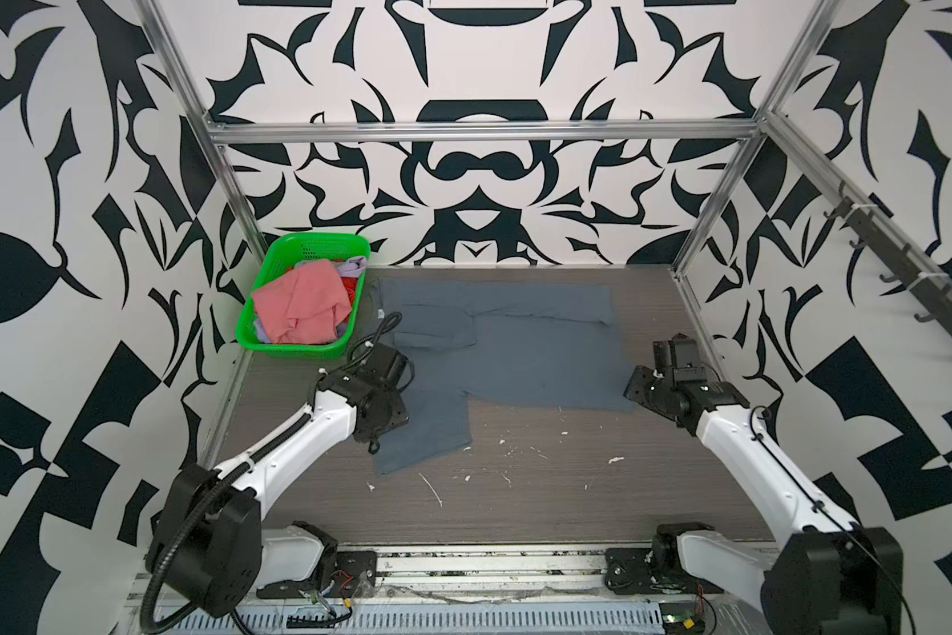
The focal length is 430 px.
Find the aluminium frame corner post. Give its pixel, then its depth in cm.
(691, 249), 120.2 cm
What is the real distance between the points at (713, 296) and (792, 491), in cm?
79.1
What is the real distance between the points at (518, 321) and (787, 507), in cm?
70.6
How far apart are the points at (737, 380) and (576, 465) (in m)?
0.48
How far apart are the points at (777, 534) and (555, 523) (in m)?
0.42
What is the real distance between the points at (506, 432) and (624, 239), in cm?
65.0
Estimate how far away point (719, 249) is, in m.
1.11
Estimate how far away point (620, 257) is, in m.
1.27
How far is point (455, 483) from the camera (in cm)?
86.2
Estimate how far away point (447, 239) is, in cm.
121.5
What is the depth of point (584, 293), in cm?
117.4
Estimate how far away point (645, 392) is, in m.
0.76
